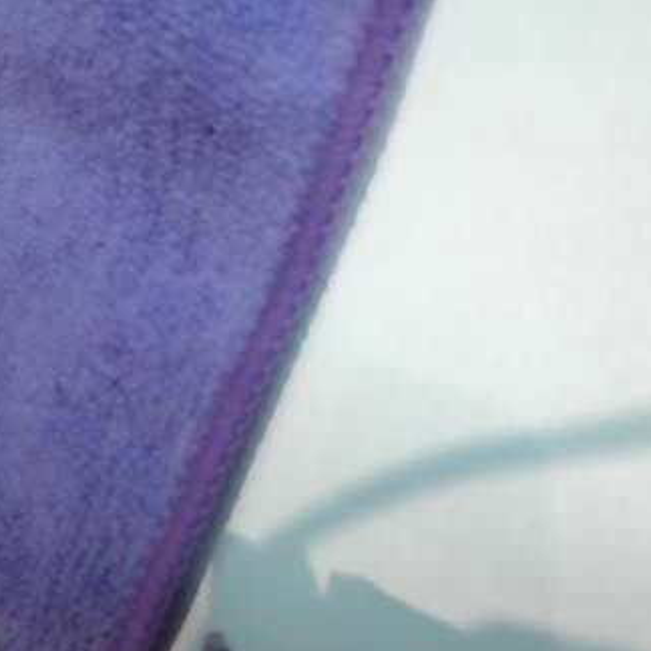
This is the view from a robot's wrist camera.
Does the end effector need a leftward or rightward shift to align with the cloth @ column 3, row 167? Left
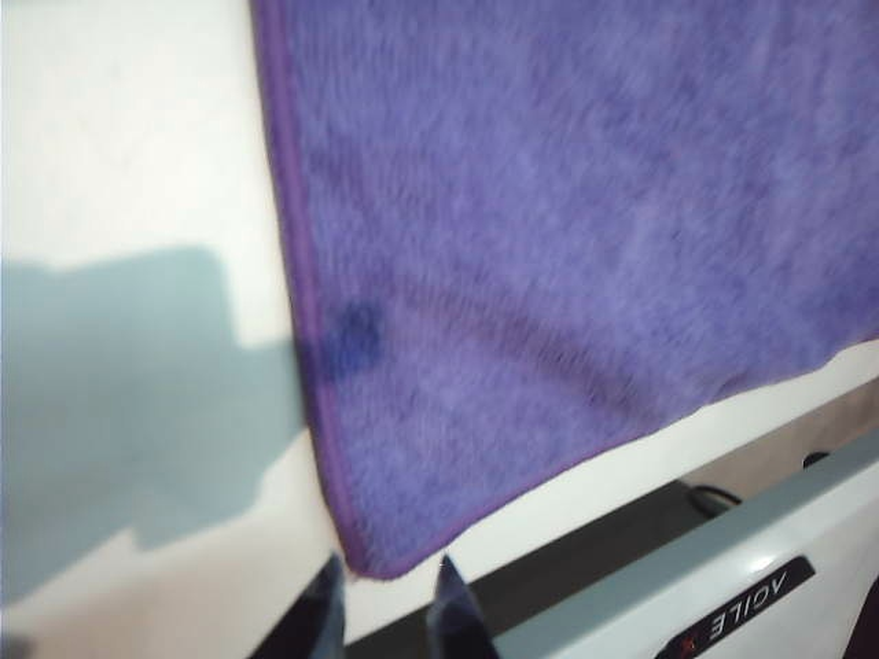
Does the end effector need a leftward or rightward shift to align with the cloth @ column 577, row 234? Right
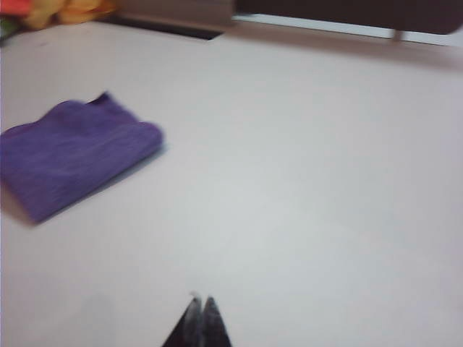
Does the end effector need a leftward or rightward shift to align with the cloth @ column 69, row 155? Left
